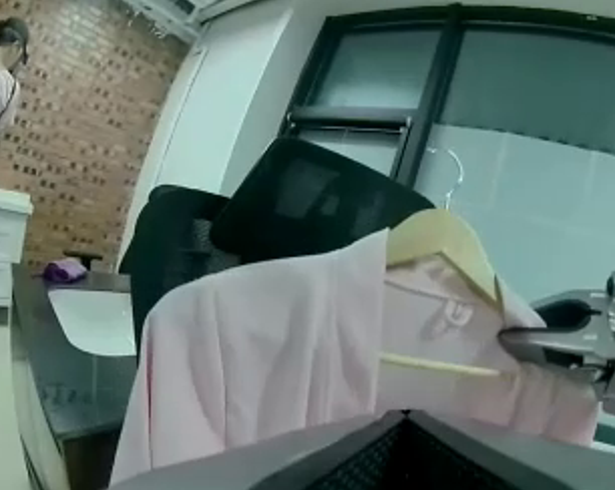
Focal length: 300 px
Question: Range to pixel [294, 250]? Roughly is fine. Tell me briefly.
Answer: The depth is 0.4 m.

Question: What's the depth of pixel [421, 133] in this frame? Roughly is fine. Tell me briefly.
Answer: About 1.4 m from the camera.

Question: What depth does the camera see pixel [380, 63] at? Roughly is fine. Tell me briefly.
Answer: It's about 1.8 m away.

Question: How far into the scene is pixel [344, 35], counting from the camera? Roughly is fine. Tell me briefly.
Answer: Pixel [344, 35] sits about 2.1 m away.

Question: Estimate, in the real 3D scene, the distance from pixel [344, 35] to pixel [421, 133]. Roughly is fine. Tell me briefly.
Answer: It comes to 1.2 m.

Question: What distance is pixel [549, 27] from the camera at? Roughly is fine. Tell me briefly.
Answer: Estimated at 1.1 m.

